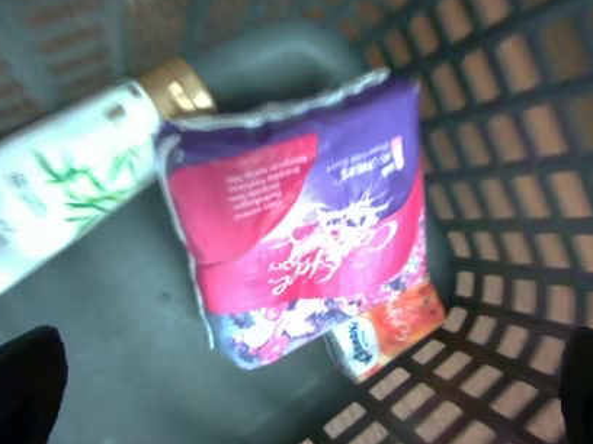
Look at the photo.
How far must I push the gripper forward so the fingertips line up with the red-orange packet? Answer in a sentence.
The gripper's remaining advance to be level with the red-orange packet is 5.7 in.
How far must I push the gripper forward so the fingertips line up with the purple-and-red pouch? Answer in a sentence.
The gripper's remaining advance to be level with the purple-and-red pouch is 4.7 in.
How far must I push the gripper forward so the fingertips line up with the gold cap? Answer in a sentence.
The gripper's remaining advance to be level with the gold cap is 6.2 in.
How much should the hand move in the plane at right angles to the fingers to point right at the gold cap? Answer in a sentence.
Relative to where the gripper currently aims, the gold cap lies 2.5 in left and 0.6 in up.
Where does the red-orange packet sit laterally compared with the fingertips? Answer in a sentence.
The sideways correction needed to align the end effector with the red-orange packet is 1.6 in right.
